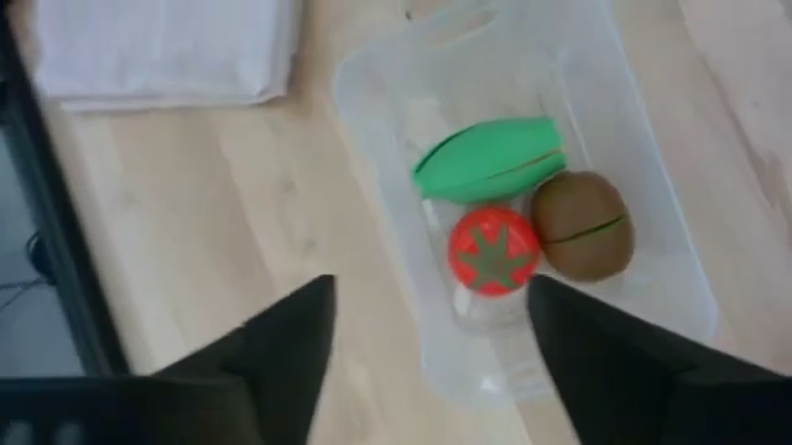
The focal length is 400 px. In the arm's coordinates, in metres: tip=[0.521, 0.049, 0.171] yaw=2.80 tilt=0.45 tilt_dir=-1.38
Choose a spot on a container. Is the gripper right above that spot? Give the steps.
Container: pixel (501, 57)
Where the gripper would land: (469, 267)
Offset right in the picture ≈ 0.021 m
Offset up in the picture ≈ 0.136 m
Picture right, in the arm's axes = (cos(yaw), sin(yaw)) = (cos(2.80), sin(2.80)) = (-0.942, 0.335)
Picture up, in the arm's axes = (-sin(yaw), cos(yaw)) = (-0.335, -0.942)
Move = offset right * picture right + offset up * picture up = 0.021 * (-0.942, 0.335) + 0.136 * (-0.335, -0.942) = (-0.065, -0.121) m
Goal = tip + move = (0.521, 0.049) + (-0.065, -0.121) = (0.456, -0.072) m
Length of the move = sqrt((-0.065)^2 + (-0.121)^2) = 0.137 m
Lined up (within 0.02 m)? 0.137 >= 0.02, so no
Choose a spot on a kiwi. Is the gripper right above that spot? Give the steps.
Kiwi: pixel (578, 209)
Where the gripper would land: (469, 267)
Offset right in the picture ≈ 0.059 m
Offset up in the picture ≈ 0.032 m
Picture right, in the arm's axes = (cos(yaw), sin(yaw)) = (cos(2.80), sin(2.80)) = (-0.942, 0.335)
Picture up, in the arm's axes = (-sin(yaw), cos(yaw)) = (-0.335, -0.942)
Move = offset right * picture right + offset up * picture up = 0.059 * (-0.942, 0.335) + 0.032 * (-0.335, -0.942) = (-0.066, -0.010) m
Goal = tip + move = (0.521, 0.049) + (-0.066, -0.010) = (0.455, 0.039) m
Length of the move = sqrt((-0.066)^2 + (-0.010)^2) = 0.067 m
Lined up (within 0.02 m)? 0.067 >= 0.02, so no
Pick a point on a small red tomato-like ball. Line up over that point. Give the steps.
Small red tomato-like ball: pixel (493, 242)
Where the gripper would land: (469, 267)
Offset right in the picture ≈ 0.014 m
Offset up in the picture ≈ 0.014 m
Picture right, in the arm's axes = (cos(yaw), sin(yaw)) = (cos(2.80), sin(2.80)) = (-0.942, 0.335)
Picture up, in the arm's axes = (-sin(yaw), cos(yaw)) = (-0.335, -0.942)
Move = offset right * picture right + offset up * picture up = 0.014 * (-0.942, 0.335) + 0.014 * (-0.335, -0.942) = (-0.018, -0.008) m
Goal = tip + move = (0.521, 0.049) + (-0.018, -0.008) = (0.503, 0.041) m
Length of the move = sqrt((-0.018)^2 + (-0.008)^2) = 0.01970 m
Already lined up (within 0.02 m)? 0.01970 < 0.02, so yes
